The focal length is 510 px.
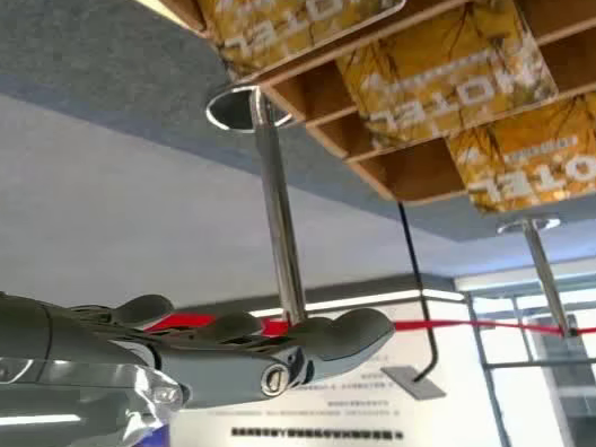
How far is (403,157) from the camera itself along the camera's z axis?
23.5 cm

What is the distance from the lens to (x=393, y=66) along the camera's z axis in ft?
0.603

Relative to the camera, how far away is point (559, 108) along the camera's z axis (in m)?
0.206

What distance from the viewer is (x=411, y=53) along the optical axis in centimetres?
18.1

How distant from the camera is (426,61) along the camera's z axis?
0.179 m
